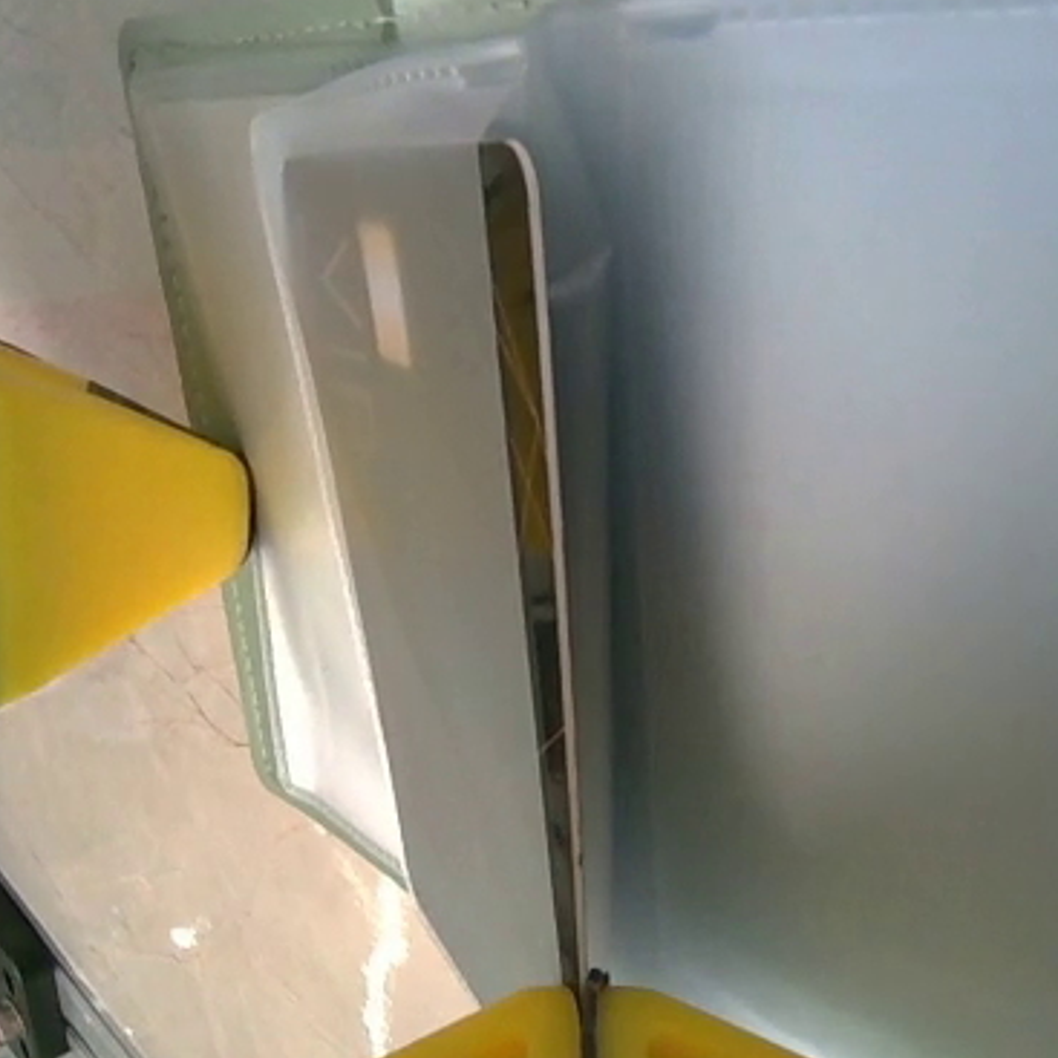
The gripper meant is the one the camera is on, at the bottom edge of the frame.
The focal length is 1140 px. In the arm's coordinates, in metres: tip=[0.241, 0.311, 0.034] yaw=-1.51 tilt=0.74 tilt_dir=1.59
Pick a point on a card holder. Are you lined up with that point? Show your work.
Card holder: pixel (1047, 508)
Spot straight below the gripper: (752, 915)
Offset right in the image ~ 0.021 m
Offset up in the image ~ 0.045 m
Image right, in the arm's axes = (cos(yaw), sin(yaw)) = (cos(-1.51), sin(-1.51)) = (0.061, -0.998)
Image up, in the arm's axes = (-sin(yaw), cos(yaw)) = (0.998, 0.061)
Move = offset right * image right + offset up * image up = 0.021 * (0.061, -0.998) + 0.045 * (0.998, 0.061) = (0.046, -0.018) m
Goal = tip + move = (0.241, 0.311) + (0.046, -0.018) = (0.287, 0.293) m
Length of the move = sqrt(0.046**2 + (-0.018)**2) = 0.049 m
Lined up (within 0.02 m)? 0.049 >= 0.02, so no
